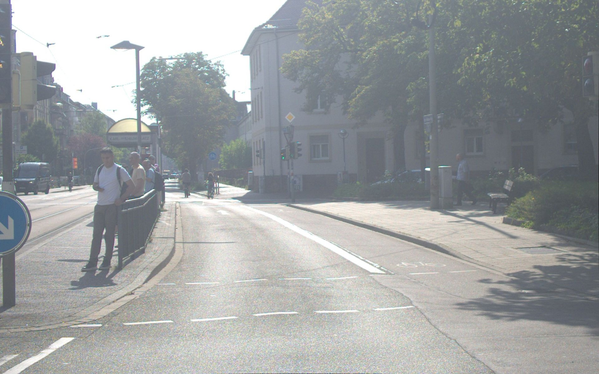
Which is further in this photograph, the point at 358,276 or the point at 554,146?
the point at 554,146

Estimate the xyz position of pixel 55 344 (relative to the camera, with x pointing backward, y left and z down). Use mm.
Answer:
(-9482, 2147, 1423)

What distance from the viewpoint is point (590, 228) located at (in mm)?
20093

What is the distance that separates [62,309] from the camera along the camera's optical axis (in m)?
11.3

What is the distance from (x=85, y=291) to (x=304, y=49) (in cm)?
5454

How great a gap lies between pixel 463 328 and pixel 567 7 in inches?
401

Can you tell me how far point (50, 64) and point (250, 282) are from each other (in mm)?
4677

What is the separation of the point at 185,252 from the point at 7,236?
9.40m

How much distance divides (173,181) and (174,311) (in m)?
17.4

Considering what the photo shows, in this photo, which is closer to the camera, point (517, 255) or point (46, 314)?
point (46, 314)

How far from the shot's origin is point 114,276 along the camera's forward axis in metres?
14.9

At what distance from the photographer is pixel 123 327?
10.5m

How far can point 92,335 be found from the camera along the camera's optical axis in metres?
10.1

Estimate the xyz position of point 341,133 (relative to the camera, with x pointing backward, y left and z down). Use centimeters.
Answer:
(-6626, -275, -306)

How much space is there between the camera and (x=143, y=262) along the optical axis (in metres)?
16.7

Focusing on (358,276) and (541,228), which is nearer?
(358,276)

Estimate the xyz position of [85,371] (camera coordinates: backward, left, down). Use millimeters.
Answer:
(-8246, 1640, 1441)

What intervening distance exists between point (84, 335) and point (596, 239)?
12.2 meters

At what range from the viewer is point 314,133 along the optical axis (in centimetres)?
6679

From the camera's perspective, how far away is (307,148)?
54.1m

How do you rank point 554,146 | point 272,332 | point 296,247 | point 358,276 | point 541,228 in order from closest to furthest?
point 272,332 < point 358,276 < point 296,247 < point 541,228 < point 554,146

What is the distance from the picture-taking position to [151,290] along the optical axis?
45.6 feet

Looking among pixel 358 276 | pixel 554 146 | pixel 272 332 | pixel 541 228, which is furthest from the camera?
pixel 554 146
